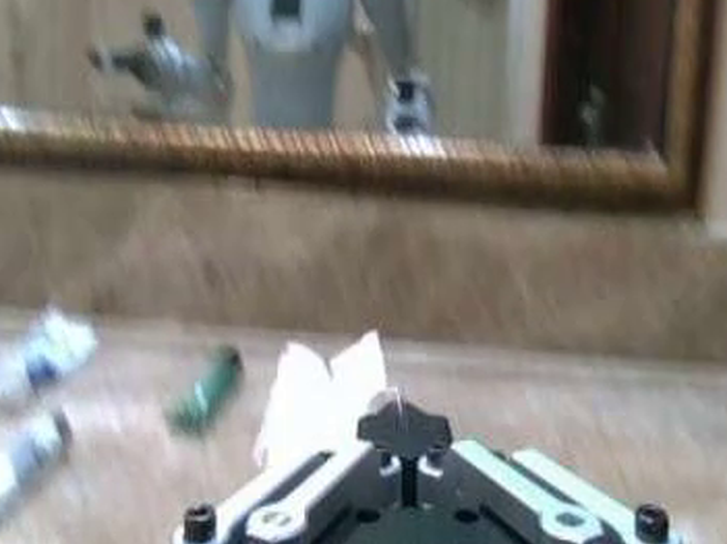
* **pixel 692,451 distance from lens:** 60.5 centimeters.
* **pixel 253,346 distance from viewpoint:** 76.4 centimeters.
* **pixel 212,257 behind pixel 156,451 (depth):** 21.3 centimeters.
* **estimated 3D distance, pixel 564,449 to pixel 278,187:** 36.8 centimeters.
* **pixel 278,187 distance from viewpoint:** 75.6 centimeters.
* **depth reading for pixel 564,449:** 59.2 centimeters.
